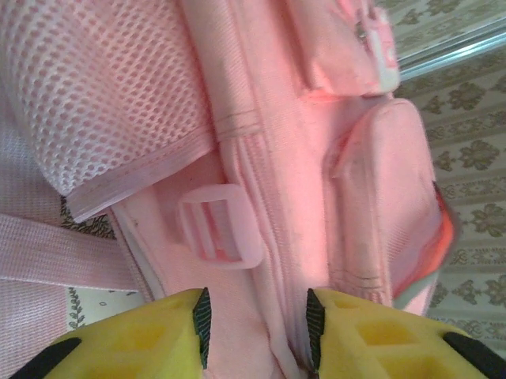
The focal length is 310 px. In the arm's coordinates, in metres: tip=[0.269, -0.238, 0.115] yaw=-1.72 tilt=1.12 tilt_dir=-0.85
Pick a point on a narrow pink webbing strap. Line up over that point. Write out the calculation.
Narrow pink webbing strap: pixel (39, 253)
Going straight down, the gripper lands at: (98, 297)
Error right in the image ≈ -0.030 m
Error up in the image ≈ 0.020 m
Image right, in the arm's axes = (cos(yaw), sin(yaw)) = (cos(-1.72), sin(-1.72)) = (-0.149, -0.989)
Image up, in the arm's axes = (-sin(yaw), cos(yaw)) = (0.989, -0.149)
Move = error right × image right + error up × image up = -0.030 × (-0.149, -0.989) + 0.020 × (0.989, -0.149) = (0.024, 0.027) m
Target = tip + move = (0.269, -0.238) + (0.024, 0.027) = (0.293, -0.211) m
Distance to move = √(0.024² + 0.027²) = 0.036 m
Lined up before moving (within 0.02 m)? 0.036 ≥ 0.02, so no
